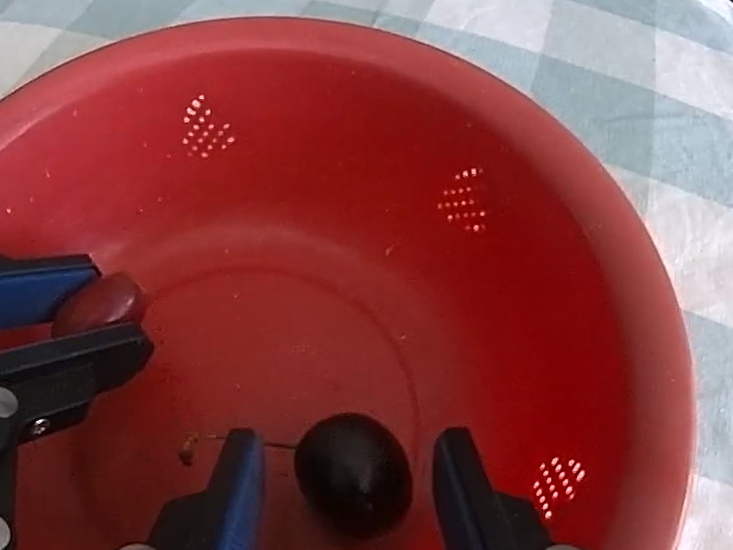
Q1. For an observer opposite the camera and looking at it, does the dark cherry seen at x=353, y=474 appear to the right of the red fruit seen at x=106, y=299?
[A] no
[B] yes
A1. A

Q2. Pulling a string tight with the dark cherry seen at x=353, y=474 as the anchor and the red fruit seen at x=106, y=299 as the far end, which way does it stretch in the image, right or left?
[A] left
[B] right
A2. A

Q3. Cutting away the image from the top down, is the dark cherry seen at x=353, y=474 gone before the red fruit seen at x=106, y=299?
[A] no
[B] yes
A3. A

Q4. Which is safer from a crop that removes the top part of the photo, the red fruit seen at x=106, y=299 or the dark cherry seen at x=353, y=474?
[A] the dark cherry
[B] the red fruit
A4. A

